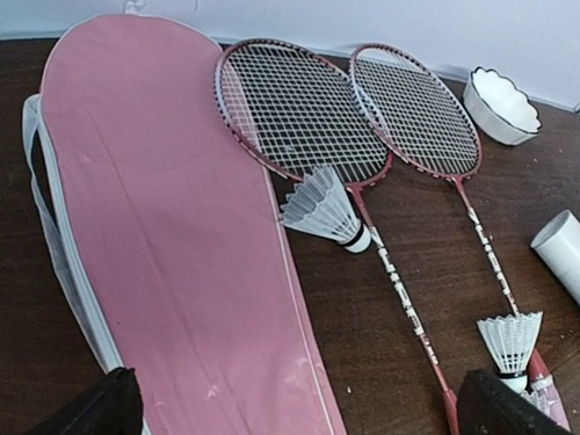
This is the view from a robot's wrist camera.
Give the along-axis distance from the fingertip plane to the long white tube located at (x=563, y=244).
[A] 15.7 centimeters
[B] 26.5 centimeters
B

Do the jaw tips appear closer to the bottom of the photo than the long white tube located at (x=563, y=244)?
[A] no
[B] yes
B

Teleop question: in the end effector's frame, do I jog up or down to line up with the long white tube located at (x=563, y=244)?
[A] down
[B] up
A

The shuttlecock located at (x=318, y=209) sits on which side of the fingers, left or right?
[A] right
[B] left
A

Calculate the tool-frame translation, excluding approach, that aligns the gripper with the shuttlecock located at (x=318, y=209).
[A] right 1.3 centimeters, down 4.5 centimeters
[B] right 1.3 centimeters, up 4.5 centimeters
A

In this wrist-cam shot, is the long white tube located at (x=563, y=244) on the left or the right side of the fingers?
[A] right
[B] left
A

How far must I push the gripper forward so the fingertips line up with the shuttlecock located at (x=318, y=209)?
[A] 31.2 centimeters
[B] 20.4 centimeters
B

